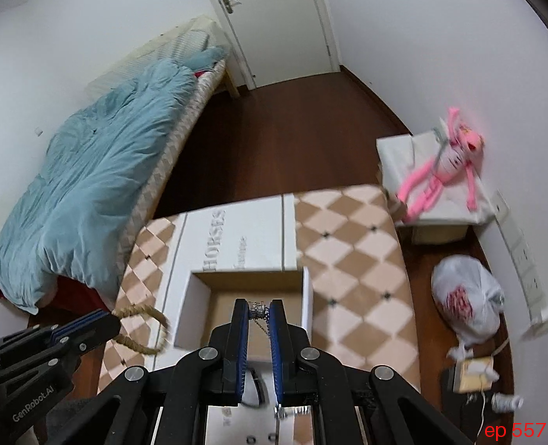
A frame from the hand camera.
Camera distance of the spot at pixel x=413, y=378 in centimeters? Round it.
23 centimeters

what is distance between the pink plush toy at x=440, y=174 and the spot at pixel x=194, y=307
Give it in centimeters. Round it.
83 centimeters

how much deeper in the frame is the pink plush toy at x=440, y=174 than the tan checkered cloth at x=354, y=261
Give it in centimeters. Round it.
31 centimeters

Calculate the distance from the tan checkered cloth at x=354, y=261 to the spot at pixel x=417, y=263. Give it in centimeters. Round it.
56 centimeters

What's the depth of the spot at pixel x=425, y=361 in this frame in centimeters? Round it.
56 centimeters

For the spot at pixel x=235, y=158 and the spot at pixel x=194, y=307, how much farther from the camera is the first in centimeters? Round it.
112 centimeters

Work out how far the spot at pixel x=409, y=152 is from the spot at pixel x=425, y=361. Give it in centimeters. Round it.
75 centimeters

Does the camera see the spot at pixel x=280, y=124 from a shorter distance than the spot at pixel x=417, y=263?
Nope

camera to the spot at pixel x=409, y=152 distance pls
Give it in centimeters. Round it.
82 centimeters

